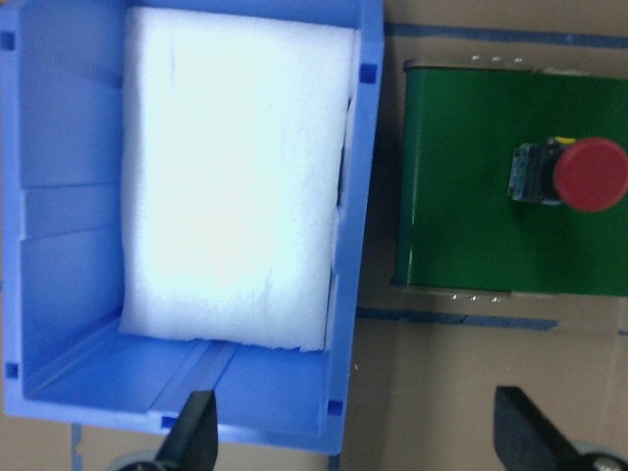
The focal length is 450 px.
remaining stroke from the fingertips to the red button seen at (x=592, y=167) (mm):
75
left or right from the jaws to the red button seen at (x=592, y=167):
right
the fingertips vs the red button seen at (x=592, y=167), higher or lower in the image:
lower
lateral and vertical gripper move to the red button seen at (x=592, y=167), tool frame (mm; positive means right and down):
123, -84
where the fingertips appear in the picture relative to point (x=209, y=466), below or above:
above
